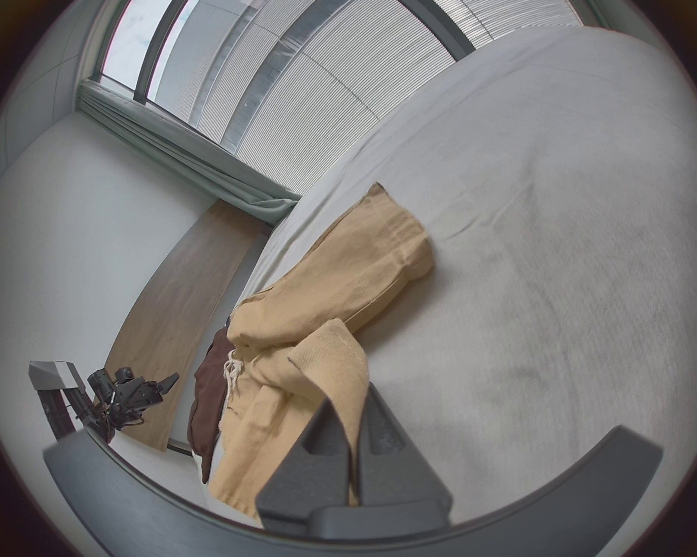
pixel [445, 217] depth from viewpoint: 15.4 cm
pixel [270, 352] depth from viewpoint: 21.6 cm
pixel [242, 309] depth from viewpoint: 42.1 cm
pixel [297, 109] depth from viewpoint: 82.9 cm
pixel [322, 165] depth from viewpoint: 108.0 cm
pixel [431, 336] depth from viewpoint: 11.6 cm
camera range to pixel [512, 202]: 10.6 cm
